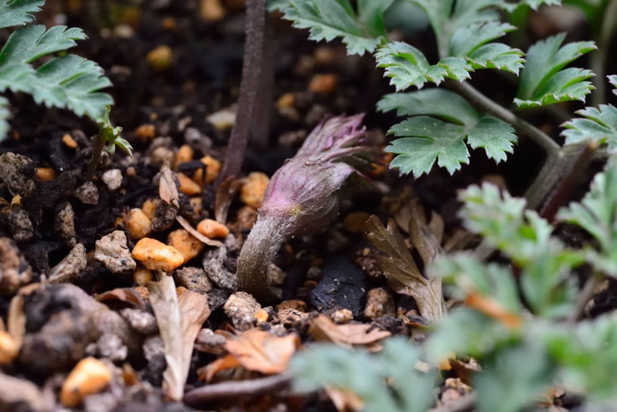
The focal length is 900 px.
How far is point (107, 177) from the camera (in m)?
0.119
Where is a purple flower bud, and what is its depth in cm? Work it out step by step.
Position in the image: (302, 196)
Endpoints: (238, 287), (358, 114)
Apparent size = sqrt((358 - 238)**2 + (287 - 114)**2) = 211 px
Physical size ~ 2.7 cm
Distance = focal length * physical size / apparent size = 900 * 2.7 / 211 = 11.5 cm
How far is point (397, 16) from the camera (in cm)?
14.6
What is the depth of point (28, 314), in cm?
9.7
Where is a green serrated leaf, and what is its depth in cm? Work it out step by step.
Position in the image: (443, 130)
Endpoints: (377, 107), (515, 140)
Apparent size = sqrt((515 - 377)**2 + (140 - 107)**2) = 142 px
Physical size ~ 1.9 cm
Distance = focal length * physical size / apparent size = 900 * 1.9 / 142 = 12.0 cm
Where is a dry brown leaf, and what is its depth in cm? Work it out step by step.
Position in the image: (176, 329)
Endpoints: (170, 276), (179, 399)
Apparent size = sqrt((179 - 170)**2 + (399 - 276)**2) = 123 px
Physical size ~ 1.4 cm
Distance = focal length * physical size / apparent size = 900 * 1.4 / 123 = 10.2 cm
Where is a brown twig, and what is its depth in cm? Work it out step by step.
Position in the image: (237, 389)
Endpoints: (184, 398), (290, 380)
Apparent size = sqrt((290 - 184)**2 + (398 - 380)**2) = 108 px
Physical size ~ 1.1 cm
Distance = focal length * physical size / apparent size = 900 * 1.1 / 108 = 9.2 cm
